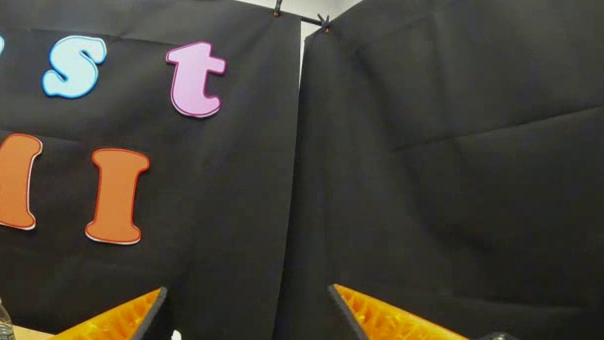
Tell me the distance from the viewpoint to point [137, 210]. Measure in cm. Digits only.
80.2
What's the range from the camera to point [326, 262] (cm)? Digits only.
89.3
What's the distance from my viewpoint to point [111, 325] (cm)? Digits only.
9.6
From where this photo was taken, how far away is point [380, 116] (cm)? Digits only.
82.7
